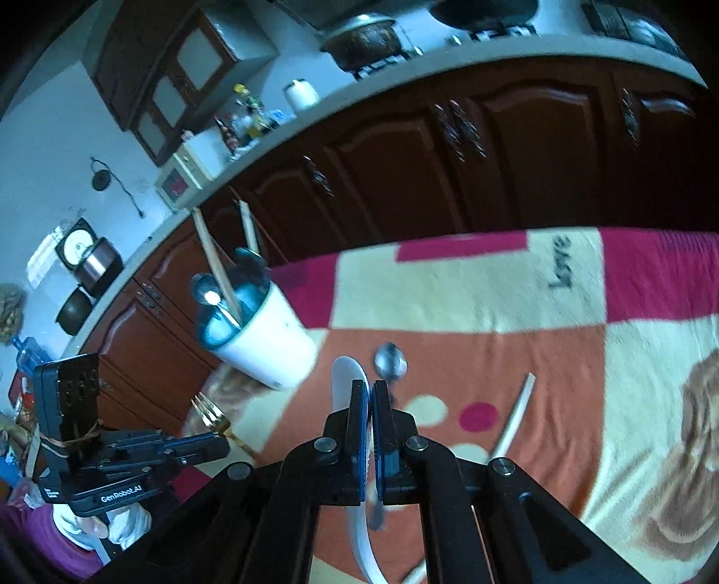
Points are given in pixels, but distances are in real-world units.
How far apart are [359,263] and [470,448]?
0.873 feet

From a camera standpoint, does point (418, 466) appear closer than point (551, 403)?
Yes

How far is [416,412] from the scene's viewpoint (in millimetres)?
249

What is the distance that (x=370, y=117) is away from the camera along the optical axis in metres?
0.53

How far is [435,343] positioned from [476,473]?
0.22 m

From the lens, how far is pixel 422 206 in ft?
2.28

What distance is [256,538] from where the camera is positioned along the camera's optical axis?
1.64 inches

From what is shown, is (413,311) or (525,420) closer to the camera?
(525,420)

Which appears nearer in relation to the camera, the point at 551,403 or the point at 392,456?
the point at 392,456

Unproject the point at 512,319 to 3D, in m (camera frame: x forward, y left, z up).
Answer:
(0.252, -0.152, 0.000)

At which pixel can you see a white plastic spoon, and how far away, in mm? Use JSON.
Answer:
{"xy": [344, 373], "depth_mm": 140}

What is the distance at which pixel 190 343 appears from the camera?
3.720 feet

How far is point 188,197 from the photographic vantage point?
124.7 centimetres

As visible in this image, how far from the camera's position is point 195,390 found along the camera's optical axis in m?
1.15

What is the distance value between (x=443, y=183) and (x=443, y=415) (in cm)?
58.8

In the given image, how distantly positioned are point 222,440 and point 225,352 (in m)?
0.12

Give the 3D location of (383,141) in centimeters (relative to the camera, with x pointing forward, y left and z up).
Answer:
(57.8, -5.2, 43.6)

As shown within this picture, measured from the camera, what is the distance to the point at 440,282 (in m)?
0.30
